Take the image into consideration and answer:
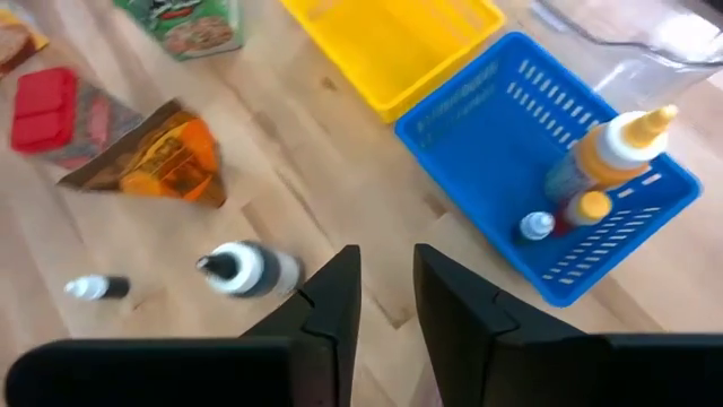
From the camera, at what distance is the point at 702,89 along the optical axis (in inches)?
11.01

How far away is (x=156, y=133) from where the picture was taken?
0.226 m

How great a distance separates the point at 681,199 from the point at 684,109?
114mm

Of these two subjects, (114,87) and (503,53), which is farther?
(114,87)

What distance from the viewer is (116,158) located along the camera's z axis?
0.709 feet

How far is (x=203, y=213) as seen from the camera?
1.034 ft

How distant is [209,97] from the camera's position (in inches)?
13.46

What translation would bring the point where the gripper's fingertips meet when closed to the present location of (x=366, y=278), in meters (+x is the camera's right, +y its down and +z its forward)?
(-0.005, 0.040, 0.173)

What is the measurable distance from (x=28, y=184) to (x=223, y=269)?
29.3 cm

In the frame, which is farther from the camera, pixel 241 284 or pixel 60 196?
pixel 60 196

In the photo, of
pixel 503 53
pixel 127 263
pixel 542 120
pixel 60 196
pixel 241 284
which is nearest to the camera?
pixel 241 284

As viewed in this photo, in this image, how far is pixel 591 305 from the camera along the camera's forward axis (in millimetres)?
256

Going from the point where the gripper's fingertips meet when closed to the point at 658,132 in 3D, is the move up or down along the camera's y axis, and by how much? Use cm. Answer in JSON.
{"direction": "up", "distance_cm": 5.1}

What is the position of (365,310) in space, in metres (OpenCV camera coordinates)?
(0.005, 0.081, 0.277)

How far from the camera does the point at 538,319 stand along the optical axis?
0.064m

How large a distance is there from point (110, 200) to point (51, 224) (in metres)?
0.060

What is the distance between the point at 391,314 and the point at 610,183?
6.50 inches

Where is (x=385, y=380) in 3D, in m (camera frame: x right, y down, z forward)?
(0.019, 0.128, 0.263)

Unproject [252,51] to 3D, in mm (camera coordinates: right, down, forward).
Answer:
(-100, -142, 347)

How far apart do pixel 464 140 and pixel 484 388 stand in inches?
10.00

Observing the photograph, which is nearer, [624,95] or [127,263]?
[624,95]

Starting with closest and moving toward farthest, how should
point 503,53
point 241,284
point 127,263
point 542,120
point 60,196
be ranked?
point 241,284 → point 503,53 → point 542,120 → point 127,263 → point 60,196

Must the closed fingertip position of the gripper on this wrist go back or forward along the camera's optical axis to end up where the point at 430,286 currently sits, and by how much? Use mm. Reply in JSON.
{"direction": "back", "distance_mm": 20}

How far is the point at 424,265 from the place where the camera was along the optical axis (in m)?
0.094

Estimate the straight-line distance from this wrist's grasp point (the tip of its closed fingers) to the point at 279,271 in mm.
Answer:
141

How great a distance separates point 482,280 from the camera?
0.081 m

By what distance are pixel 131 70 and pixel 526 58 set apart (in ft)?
1.183
